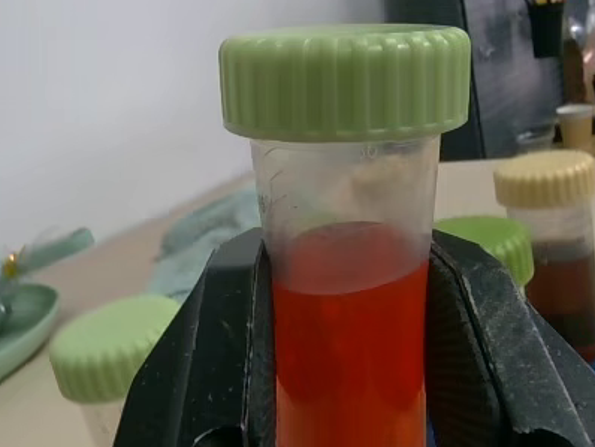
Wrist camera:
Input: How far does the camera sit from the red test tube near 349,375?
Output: 8.3 centimetres.
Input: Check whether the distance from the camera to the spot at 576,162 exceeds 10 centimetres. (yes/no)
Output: Yes.
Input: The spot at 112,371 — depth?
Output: 14.0 centimetres.
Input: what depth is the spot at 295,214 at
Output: 7.8 centimetres.
